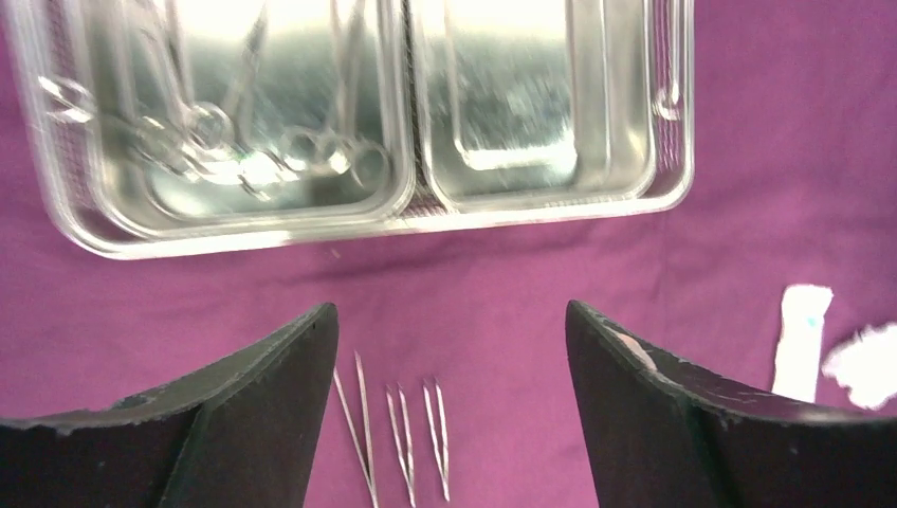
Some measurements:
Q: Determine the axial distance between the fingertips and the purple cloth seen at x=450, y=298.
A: 10.4cm along the approach axis.
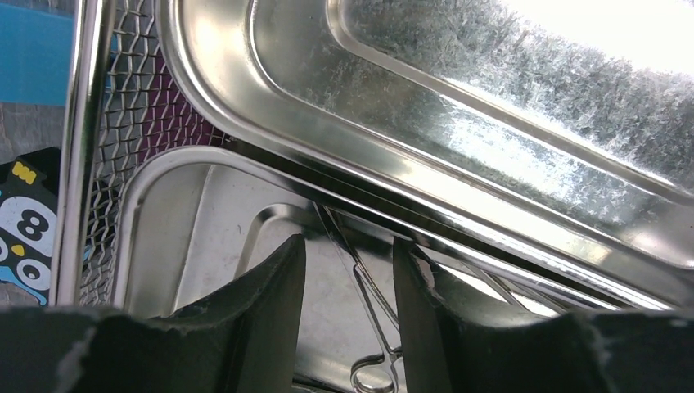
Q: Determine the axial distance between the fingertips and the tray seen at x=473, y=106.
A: 3.1cm along the approach axis.
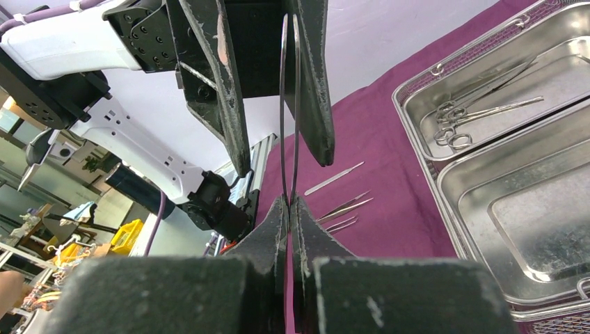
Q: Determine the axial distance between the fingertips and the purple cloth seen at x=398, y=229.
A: 9.7cm along the approach axis.
